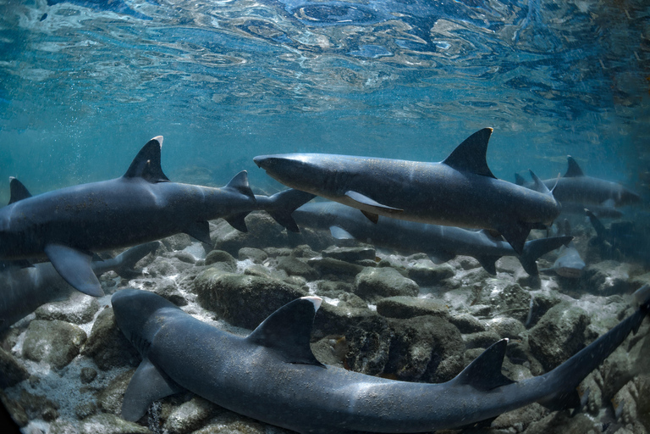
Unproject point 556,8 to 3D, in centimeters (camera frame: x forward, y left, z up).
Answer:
(978, -700, 628)

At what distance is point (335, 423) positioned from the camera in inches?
109

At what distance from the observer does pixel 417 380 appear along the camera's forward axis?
3.56m

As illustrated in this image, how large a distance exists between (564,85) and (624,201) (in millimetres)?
6406

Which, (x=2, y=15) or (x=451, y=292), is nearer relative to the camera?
(x=451, y=292)

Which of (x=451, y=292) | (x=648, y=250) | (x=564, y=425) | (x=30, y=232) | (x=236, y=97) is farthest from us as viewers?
(x=236, y=97)

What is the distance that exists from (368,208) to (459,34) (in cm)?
1156

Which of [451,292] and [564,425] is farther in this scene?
[451,292]

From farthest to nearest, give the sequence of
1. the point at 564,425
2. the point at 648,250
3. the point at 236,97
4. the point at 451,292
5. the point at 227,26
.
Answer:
the point at 236,97 → the point at 227,26 → the point at 648,250 → the point at 451,292 → the point at 564,425

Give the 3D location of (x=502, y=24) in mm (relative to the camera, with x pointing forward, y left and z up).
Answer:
(11258, -6171, 6701)

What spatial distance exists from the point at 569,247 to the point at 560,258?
2.88 feet

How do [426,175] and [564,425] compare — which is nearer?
[564,425]

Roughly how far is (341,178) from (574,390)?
126 inches

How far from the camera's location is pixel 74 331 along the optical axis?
4.10 metres

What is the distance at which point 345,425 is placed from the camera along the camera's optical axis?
2756 mm

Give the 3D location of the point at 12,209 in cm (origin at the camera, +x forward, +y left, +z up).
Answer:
(407, 394, 9)

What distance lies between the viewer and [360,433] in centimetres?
279

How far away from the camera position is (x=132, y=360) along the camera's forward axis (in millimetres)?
3963

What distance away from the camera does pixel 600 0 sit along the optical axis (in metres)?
8.20

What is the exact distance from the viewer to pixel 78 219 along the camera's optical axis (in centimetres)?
412

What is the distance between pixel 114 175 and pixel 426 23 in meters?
40.6

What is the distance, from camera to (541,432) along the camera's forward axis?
284cm

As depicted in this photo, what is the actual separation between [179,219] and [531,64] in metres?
16.1
